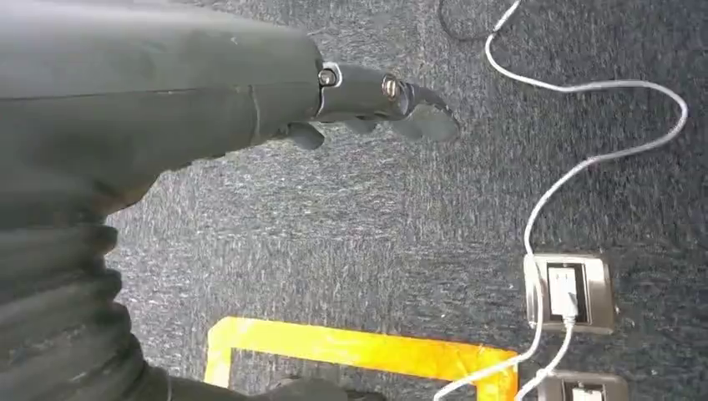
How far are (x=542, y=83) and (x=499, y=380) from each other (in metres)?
0.38

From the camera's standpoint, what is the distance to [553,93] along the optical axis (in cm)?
46.4

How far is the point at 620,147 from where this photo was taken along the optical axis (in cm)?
42.6

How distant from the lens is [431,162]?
1.660 ft

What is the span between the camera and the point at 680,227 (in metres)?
0.39

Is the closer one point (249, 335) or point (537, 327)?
point (537, 327)

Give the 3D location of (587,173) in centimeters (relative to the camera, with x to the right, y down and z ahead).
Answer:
(27.8, -3.6, 43.5)

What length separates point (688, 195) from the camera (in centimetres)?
39.6

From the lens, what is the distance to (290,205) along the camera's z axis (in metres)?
0.57

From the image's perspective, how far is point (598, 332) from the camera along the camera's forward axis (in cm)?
40.2

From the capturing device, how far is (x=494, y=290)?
44.9 centimetres

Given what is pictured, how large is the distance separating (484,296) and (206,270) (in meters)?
0.45

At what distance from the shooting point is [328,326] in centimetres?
51.7

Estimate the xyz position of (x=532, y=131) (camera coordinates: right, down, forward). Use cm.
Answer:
(22.4, -9.3, 46.6)

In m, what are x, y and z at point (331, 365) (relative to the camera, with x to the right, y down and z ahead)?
(-0.041, 0.232, 0.507)

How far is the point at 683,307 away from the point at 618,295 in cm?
5.9

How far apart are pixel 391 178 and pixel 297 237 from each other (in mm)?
173

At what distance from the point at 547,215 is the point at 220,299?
508mm

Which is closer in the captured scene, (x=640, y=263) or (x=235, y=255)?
(x=640, y=263)

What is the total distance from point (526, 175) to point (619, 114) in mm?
129
